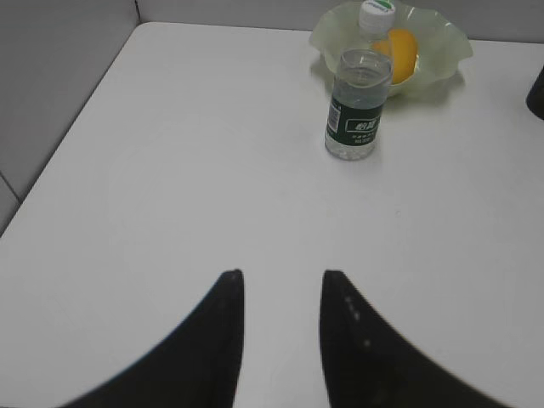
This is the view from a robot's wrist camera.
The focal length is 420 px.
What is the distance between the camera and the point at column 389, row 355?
Its depth is about 76 mm.
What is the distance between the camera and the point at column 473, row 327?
Its depth is about 358 mm.
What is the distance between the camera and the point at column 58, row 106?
Its depth is about 502 mm.
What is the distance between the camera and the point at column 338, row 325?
Its depth is about 92 mm.
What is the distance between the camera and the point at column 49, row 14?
Its depth is about 472 mm.
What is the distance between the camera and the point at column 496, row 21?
Its depth is about 657 mm.
